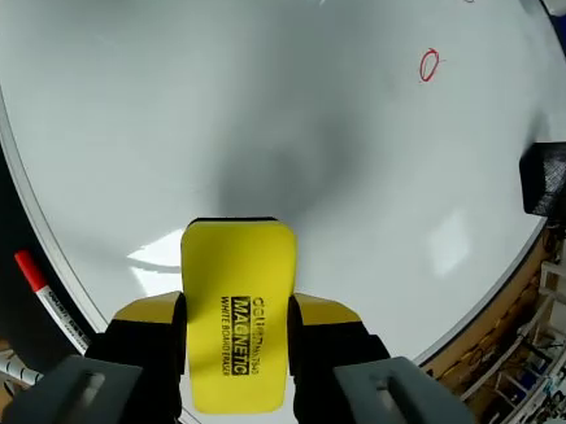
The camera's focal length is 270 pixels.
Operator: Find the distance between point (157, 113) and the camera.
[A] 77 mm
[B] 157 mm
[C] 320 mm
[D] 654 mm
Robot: B
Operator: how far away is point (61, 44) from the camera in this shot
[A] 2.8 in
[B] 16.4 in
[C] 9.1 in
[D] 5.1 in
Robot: D
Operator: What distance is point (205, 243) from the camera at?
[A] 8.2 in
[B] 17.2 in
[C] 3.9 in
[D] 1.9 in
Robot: C
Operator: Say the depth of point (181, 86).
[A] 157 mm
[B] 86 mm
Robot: A
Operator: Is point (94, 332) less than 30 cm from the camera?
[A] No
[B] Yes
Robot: B
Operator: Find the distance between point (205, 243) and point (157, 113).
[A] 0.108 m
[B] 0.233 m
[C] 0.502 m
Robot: A
